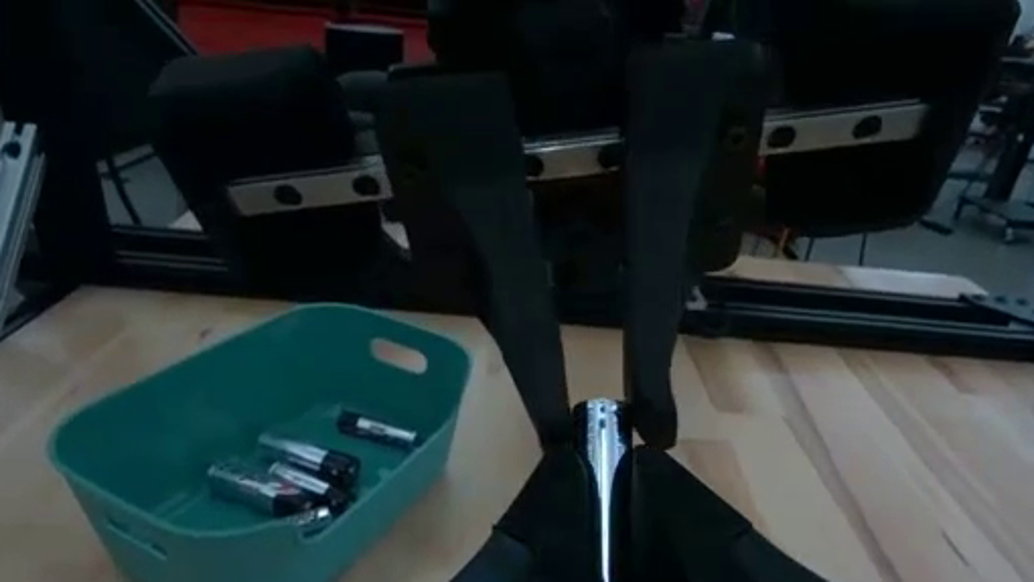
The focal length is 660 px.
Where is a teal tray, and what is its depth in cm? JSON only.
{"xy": [226, 560], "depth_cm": 20.5}
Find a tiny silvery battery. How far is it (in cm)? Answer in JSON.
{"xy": [329, 463], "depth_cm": 29.9}
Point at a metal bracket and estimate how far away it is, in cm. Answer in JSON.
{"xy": [5, 215], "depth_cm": 38.5}
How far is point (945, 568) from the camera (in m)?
0.298
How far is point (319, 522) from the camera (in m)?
0.266
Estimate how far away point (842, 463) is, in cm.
36.0
